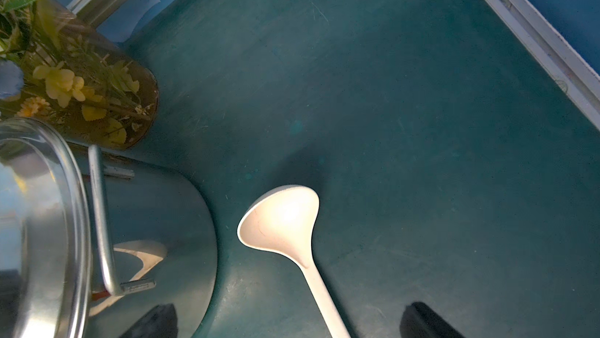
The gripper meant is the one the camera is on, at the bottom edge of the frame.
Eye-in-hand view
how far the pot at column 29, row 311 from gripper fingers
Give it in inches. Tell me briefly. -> The pot lies roughly 7.2 inches from the fingertips.
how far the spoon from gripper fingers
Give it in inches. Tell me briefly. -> The spoon lies roughly 6.5 inches from the fingertips.
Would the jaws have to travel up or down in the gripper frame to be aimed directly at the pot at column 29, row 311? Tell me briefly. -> The gripper should go down.
